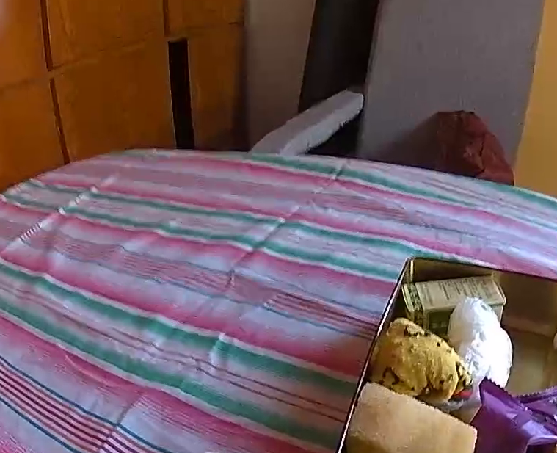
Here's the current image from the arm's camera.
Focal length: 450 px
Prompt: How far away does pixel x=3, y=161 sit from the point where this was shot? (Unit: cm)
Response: 76.7 centimeters

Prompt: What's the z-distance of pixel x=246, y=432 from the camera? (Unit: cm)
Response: 25.9 centimeters

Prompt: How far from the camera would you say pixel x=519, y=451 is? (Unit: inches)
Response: 7.1 inches

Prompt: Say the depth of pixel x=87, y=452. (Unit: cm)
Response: 25.0 centimeters

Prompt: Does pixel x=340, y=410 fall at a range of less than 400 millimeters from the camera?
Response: yes

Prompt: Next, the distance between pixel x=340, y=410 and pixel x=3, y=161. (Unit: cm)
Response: 81.3 centimeters

